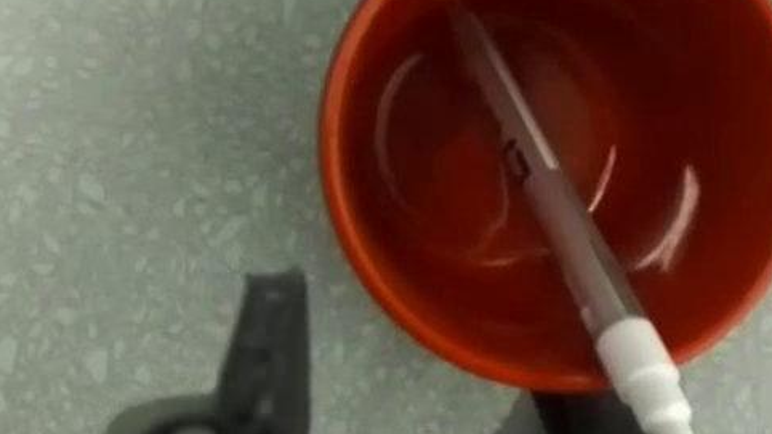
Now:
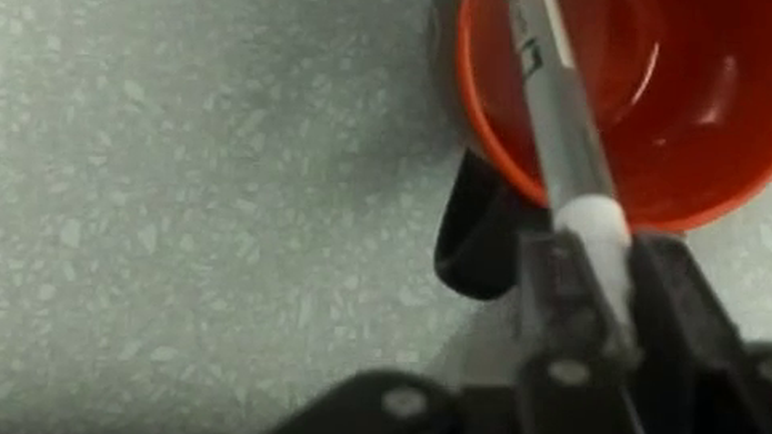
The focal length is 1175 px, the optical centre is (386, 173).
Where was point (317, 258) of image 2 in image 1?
hidden
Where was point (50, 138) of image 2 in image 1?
out of view
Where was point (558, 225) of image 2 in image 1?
moved
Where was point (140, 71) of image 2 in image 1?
[100, 165]
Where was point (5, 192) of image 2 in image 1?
out of view
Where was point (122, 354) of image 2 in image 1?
out of view
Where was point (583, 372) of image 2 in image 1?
on the gripper
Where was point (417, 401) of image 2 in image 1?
on the gripper
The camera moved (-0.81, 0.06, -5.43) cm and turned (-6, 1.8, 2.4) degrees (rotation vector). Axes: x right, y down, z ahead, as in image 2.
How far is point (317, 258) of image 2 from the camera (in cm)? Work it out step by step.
Match in image 1: hidden, so can't triangulate
Depth by eye ≈ 34.3 cm
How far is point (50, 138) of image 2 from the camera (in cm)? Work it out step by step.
Match in image 1: out of view, so can't triangulate
Depth by eye ≈ 32.9 cm
